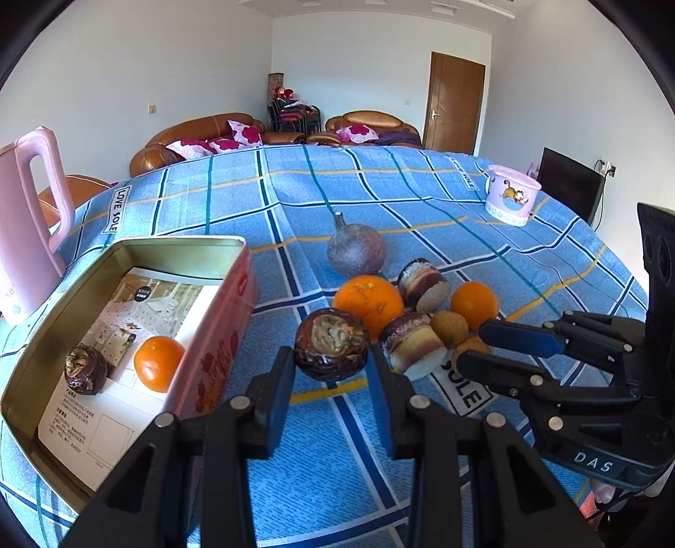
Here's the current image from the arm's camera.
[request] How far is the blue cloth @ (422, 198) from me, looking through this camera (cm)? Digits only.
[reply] 36.8
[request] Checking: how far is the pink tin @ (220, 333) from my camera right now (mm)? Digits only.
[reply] 130
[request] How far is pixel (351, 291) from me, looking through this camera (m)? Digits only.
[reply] 0.158
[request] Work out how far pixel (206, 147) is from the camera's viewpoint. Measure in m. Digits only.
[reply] 1.838
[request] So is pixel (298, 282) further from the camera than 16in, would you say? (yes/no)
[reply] No.
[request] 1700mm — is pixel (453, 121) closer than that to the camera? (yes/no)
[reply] No.
